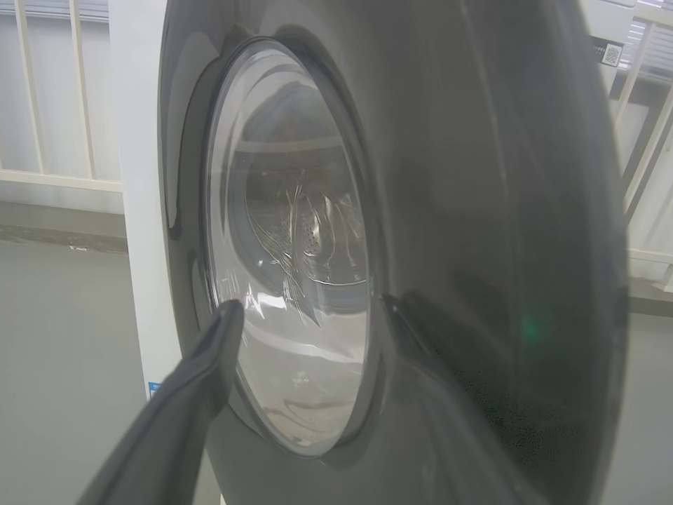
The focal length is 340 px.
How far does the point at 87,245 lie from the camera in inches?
51.52

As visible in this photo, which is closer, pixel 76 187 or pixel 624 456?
pixel 624 456

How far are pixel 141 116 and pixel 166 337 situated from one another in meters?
0.320

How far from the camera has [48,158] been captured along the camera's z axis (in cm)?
127.9

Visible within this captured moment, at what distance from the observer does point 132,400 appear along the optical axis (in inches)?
26.70

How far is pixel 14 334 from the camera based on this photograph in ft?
2.633

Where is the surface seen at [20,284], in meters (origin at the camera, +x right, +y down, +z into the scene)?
(-0.993, 0.099, 1.011)

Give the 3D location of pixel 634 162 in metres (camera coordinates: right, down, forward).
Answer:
(1.184, -0.359, 1.403)

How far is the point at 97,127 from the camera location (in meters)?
1.255

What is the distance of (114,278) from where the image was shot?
113.5 cm

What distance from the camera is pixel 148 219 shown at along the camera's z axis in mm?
455

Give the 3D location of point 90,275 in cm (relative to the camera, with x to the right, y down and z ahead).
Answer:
(-83.5, 7.9, 112.0)

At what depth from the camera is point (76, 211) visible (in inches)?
56.71

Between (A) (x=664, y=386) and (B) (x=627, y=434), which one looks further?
(A) (x=664, y=386)

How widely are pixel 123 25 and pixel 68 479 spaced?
0.670 m

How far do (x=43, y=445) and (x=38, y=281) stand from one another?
2.293ft

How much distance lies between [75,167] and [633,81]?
6.965ft

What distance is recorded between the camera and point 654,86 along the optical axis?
51.11 inches

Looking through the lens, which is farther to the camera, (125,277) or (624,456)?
(125,277)

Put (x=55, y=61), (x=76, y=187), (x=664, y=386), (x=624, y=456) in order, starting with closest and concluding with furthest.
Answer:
(x=624, y=456) < (x=664, y=386) < (x=55, y=61) < (x=76, y=187)

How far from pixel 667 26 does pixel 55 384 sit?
6.802 feet

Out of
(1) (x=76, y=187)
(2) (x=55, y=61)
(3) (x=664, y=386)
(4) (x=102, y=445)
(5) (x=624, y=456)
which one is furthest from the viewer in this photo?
(1) (x=76, y=187)

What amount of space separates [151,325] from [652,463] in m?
1.054
